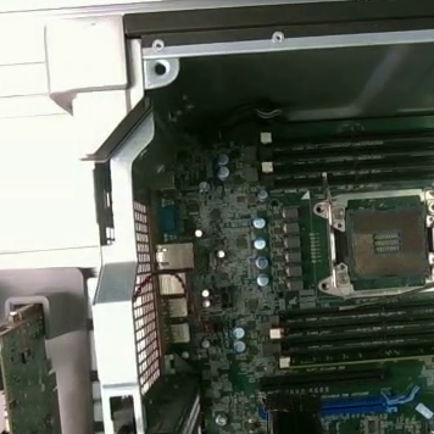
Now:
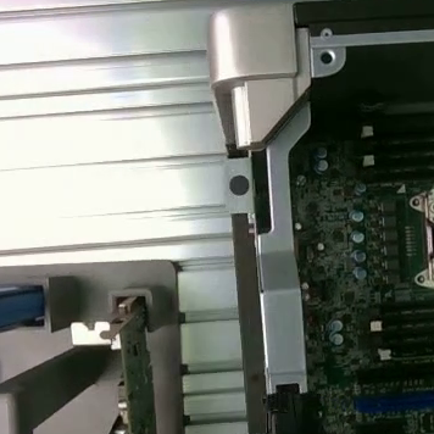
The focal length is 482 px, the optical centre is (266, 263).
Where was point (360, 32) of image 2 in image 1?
[193, 43]
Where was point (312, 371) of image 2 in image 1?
[217, 377]
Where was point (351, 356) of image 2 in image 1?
[256, 363]
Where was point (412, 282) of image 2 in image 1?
[317, 289]
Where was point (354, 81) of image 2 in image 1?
[232, 88]
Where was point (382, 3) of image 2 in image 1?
[213, 13]
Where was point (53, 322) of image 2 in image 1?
out of view
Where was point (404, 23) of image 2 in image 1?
[236, 34]
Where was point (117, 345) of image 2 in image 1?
out of view
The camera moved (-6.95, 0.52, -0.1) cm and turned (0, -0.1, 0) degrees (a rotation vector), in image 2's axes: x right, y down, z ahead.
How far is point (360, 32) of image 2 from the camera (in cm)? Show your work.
Match in image 1: (193, 43)
Lens distortion: small
Without the rotation = (193, 43) rotated by (0, 0.1, 0) degrees = (194, 43)
Parallax in x = 194 - 360 = -166 px
Pixels from centre = 194 - 266 = -72 px
Depth = (focal length * move right - pixels from centre * move ahead) / parallax = (482 * (-6.95) - (-72) * (-0.1)) / (-166) = (-3349.9 - 7.2) / (-166) = -3357.1 / (-166) = 20.2 cm
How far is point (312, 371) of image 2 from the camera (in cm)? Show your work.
Match in image 1: (217, 377)
Lens distortion: small
Without the rotation = (217, 377) rotated by (0, 0.1, 0) degrees = (218, 377)
Parallax in x = 218 - 312 = -94 px
Pixels from centre = 218 - 266 = -48 px
Depth = (focal length * move right - pixels from centre * move ahead) / parallax = (482 * (-6.95) - (-48) * (-0.1)) / (-94) = (-3349.9 - 4.8) / (-94) = -3354.7 / (-94) = 35.7 cm
